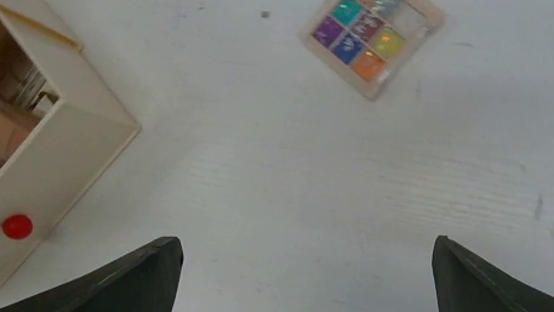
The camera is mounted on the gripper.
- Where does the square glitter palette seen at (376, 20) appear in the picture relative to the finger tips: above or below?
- Above.
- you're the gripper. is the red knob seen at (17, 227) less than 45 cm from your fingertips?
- Yes.
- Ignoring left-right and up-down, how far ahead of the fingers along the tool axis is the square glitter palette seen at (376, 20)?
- About 209 mm.
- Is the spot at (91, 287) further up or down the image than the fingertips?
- Down.
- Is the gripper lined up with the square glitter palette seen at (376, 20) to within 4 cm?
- No.
